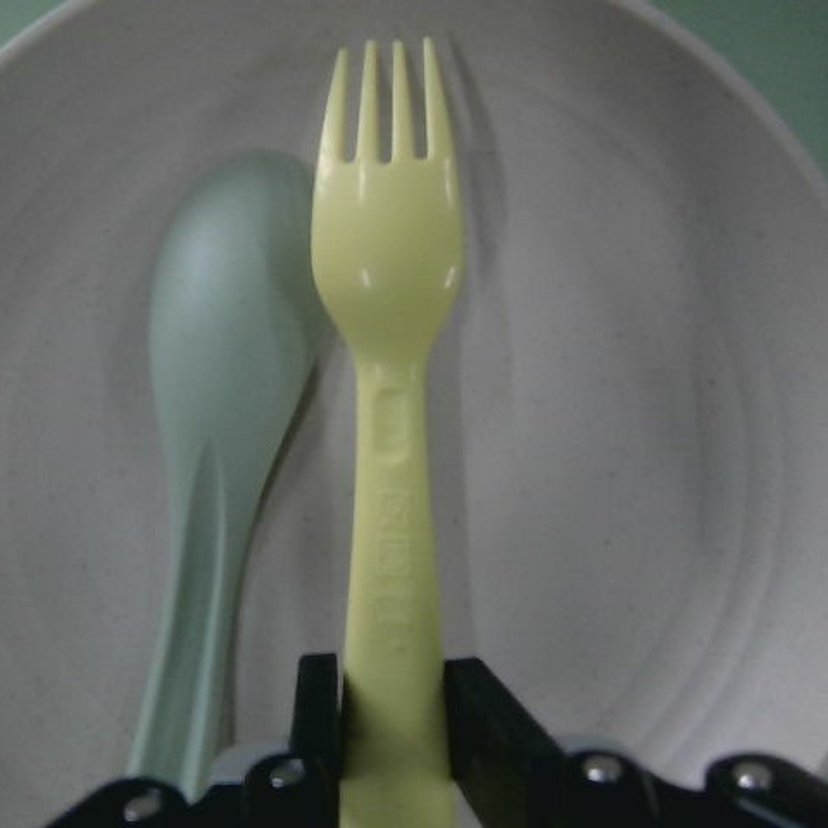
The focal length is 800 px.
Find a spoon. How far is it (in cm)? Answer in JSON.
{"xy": [237, 311], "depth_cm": 14.9}
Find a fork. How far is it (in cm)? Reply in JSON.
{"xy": [387, 214], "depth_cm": 14.8}
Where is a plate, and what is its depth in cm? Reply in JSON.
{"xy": [658, 370], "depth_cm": 16.3}
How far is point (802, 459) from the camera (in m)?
0.152
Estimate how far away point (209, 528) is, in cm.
16.0
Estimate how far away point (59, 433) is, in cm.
16.5
